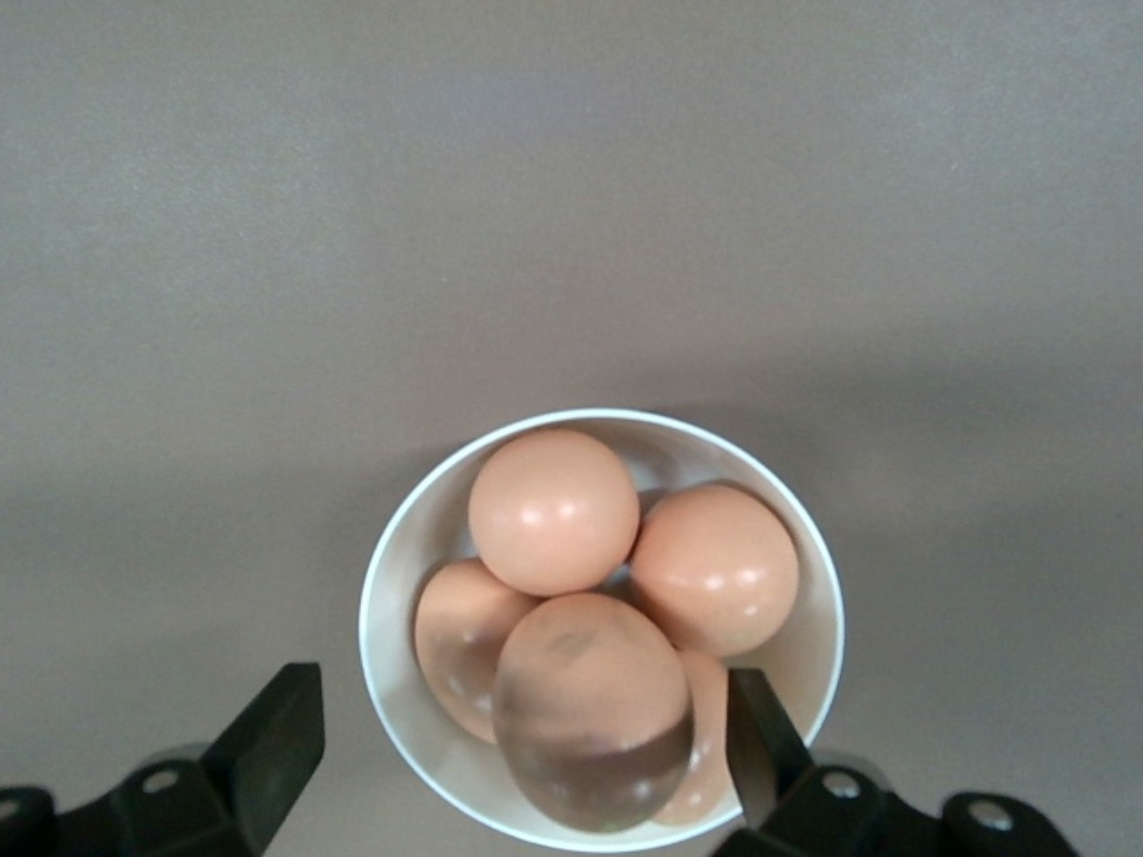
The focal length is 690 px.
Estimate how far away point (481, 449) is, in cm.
16.4
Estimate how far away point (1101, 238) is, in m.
0.191
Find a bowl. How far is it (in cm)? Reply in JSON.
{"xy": [399, 607], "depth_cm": 18.4}
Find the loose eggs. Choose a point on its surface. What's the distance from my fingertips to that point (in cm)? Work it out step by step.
Where the fingertips would meet: at (530, 682), depth ≈ 16.4 cm
Loose eggs: at (583, 615), depth ≈ 15.1 cm
Forward = object depth − fingertip depth = 15.1 − 16.4 = -1.3 cm
Right of the fingertips ≈ 1.2 cm
Down from the fingertips ≈ -2.0 cm
Distance = √(forward² + right² + down²) = √((-1.3)² + 1.2² + (-2.0)²) = 2.7 cm
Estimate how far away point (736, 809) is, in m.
0.174
